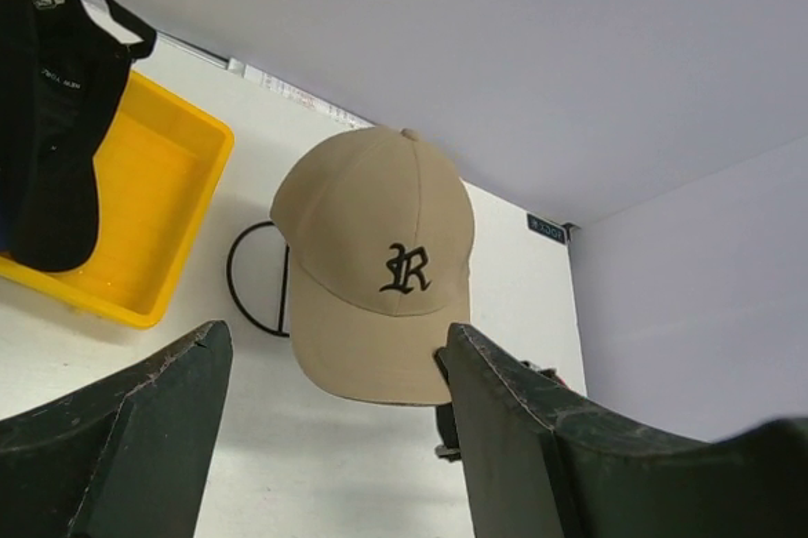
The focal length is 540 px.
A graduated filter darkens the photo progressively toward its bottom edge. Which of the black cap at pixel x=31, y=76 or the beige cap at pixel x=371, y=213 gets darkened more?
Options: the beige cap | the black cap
the beige cap

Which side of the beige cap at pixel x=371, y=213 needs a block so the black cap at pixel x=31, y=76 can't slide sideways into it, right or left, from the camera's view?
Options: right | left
left

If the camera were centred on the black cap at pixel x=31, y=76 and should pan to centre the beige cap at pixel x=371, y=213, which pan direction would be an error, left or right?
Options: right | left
left

